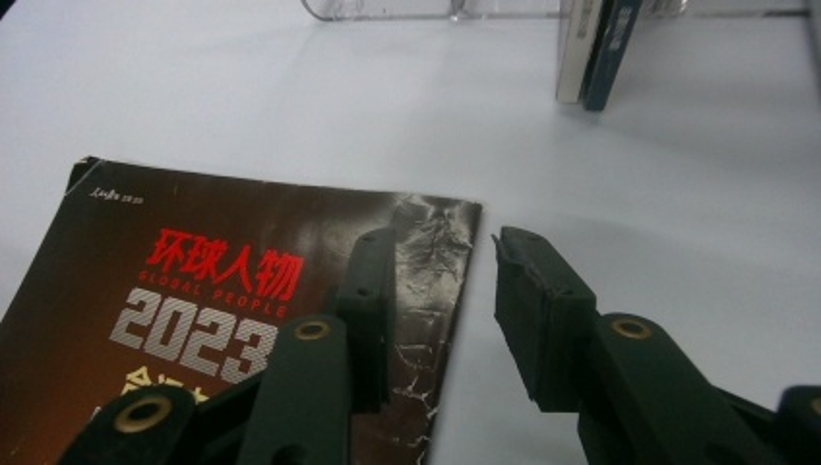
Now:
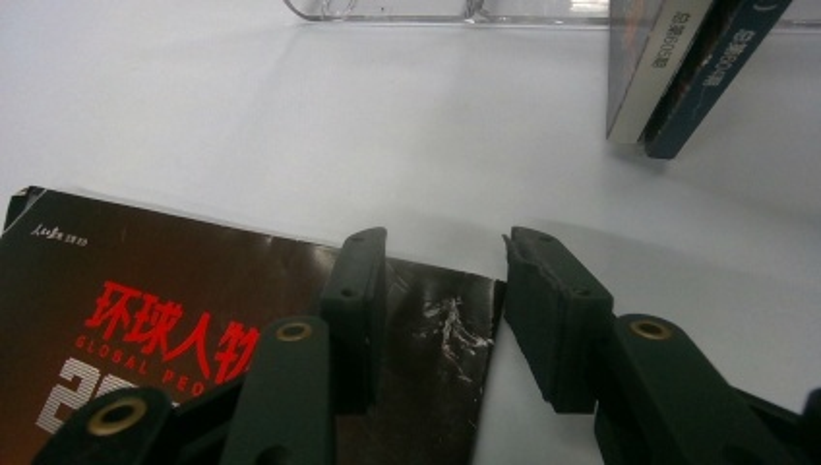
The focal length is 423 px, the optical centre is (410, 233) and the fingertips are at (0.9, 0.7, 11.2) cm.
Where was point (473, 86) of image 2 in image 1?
[456, 67]
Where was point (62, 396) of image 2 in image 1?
[131, 316]
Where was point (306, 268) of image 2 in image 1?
[327, 207]
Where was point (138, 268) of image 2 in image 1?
[188, 217]
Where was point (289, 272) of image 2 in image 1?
[313, 211]
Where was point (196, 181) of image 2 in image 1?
[232, 149]
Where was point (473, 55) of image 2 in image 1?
[456, 45]
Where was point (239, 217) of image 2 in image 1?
[269, 174]
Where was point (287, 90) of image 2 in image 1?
[306, 76]
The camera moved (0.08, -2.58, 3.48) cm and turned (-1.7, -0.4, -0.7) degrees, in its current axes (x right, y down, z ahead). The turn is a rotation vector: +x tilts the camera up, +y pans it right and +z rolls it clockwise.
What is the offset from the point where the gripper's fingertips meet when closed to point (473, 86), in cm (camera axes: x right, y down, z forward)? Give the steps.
Same point in image 1: (456, 67)
Lens distortion: small
Without the rotation = (456, 67) rotated by (1.7, 0.4, 0.7) degrees = (462, 53)
Disparity in y = 53 − 86 = -33 px
Pixels from centre = 53 − 233 = -180 px
Depth = (focal length × move down − pixels from centre × move ahead) ÷ disparity = (423 × (-2.58) − (-180) × 3.48) ÷ (-33) = (-1091.34 − (-626.4)) ÷ (-33) = -464.94 ÷ (-33) = 14.1 cm
Right of the camera = (x − centre x) × depth ÷ focal length = (473 − 410) × 14.1 ÷ 423 = 2.1 cm
Down from the camera = (y − centre y) × depth ÷ focal length = (86 − 233) × 14.1 ÷ 423 = -4.9 cm
From the fingertips = (right, down, depth) − fingertips = (2.1, -4.9, 14.1) − (0.9, 0.7, 11.2) = (1.2, -5.6, 2.9) cm
If I closed now, would that point be between the fingertips? no
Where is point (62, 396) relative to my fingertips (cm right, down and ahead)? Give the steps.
Same point in image 1: (131, 316)
Lens distortion: small
Without the rotation = (131, 316) rotated by (1.7, 0.4, 0.7) degrees = (136, 299)
Disparity in y = 299 − 396 = -97 px
Pixels from centre = 299 − 233 = 66 px
Depth = (focal length × move down − pixels from centre × move ahead) ÷ disparity = (423 × (-2.58) − 66 × 3.48) ÷ (-97) = (-1091.34 − 229.68) ÷ (-97) = -1321.02 ÷ (-97) = 13.6 cm
Right of the camera = (x − centre x) × depth ÷ focal length = (62 − 410) × 13.6 ÷ 423 = -11.2 cm
Down from the camera = (y − centre y) × depth ÷ focal length = (396 − 233) × 13.6 ÷ 423 = 5.2 cm
From the fingertips = (right, down, depth) − fingertips = (-11.2, 5.2, 13.6) − (0.9, 0.7, 11.2) = (-12.1, 4.5, 2.4) cm
If I closed now, would that point be between the fingertips? no
